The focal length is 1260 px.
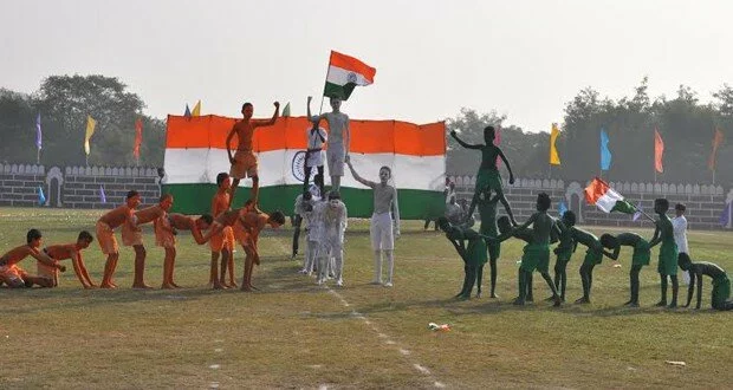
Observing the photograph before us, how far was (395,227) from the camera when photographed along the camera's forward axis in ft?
72.9

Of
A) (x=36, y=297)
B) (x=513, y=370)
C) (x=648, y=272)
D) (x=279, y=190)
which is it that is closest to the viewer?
(x=513, y=370)

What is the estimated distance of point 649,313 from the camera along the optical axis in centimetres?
1769

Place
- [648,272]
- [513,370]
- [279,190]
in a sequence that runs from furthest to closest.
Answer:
[279,190], [648,272], [513,370]

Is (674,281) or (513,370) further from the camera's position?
(674,281)

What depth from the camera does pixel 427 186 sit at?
43.2 meters

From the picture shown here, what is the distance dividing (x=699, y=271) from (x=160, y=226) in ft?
27.1

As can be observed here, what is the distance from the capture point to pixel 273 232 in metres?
40.2

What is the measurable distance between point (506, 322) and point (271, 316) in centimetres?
295

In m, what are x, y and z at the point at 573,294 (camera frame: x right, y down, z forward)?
(3.39, 1.63, 20.66)

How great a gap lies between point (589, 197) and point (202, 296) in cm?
1058

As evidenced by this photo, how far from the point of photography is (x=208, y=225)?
20109 mm

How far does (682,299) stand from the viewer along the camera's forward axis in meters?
20.4

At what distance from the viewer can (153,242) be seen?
33062 millimetres

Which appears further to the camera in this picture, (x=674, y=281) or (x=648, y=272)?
(x=648, y=272)

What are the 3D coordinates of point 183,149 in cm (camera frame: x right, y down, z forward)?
(-602, -150, 4162)

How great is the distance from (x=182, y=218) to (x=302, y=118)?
22.3m

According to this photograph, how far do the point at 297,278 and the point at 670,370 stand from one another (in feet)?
36.0

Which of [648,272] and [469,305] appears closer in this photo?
[469,305]

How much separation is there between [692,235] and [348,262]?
96.1 feet

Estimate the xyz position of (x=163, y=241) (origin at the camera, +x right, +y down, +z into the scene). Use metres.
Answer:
(-3.15, 0.73, 19.66)

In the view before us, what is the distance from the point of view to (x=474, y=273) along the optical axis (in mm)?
19578

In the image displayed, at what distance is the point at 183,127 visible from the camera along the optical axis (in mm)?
41719
